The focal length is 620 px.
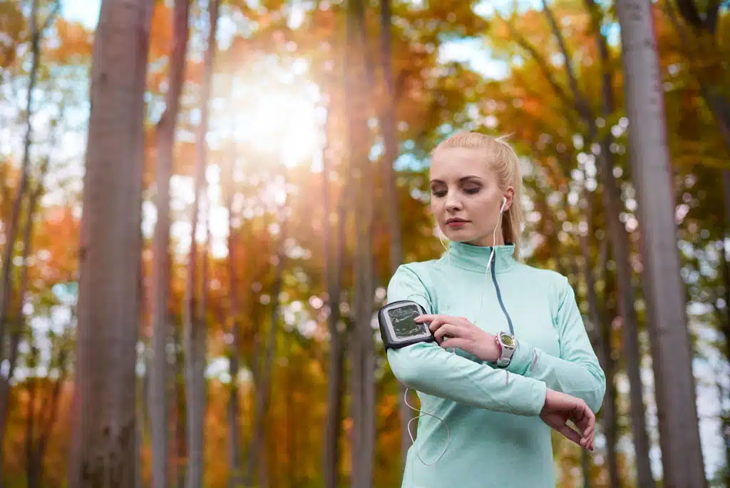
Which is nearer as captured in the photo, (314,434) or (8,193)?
(8,193)

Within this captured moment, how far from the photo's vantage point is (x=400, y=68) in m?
9.59

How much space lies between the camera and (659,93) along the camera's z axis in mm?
4199

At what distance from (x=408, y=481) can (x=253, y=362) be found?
1471 cm

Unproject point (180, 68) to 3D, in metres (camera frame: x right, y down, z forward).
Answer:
(-2.09, -1.98, 7.05)

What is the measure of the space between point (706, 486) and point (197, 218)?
6354 millimetres

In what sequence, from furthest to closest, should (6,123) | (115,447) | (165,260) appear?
(6,123), (165,260), (115,447)

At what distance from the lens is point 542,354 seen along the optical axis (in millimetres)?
1475

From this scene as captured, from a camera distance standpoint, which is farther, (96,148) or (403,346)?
(96,148)

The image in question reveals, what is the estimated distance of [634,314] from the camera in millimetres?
8531

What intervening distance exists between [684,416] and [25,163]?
1028 cm

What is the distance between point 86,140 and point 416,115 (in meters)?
7.52

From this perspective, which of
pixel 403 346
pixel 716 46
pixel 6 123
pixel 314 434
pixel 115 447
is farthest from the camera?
pixel 314 434

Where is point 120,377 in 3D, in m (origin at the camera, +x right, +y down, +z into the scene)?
(-1.14, 0.62, 2.88)

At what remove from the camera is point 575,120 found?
30.2ft

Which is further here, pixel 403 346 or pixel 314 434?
pixel 314 434

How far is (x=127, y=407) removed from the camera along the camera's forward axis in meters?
2.91

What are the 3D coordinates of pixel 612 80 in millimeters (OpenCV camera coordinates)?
(3413, -2251, 8586)

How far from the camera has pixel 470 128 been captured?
10430 mm

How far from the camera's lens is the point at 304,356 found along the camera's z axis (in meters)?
19.1

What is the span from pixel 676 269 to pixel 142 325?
1261cm

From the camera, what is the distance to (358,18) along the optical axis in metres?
8.74

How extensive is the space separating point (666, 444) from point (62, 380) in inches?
754
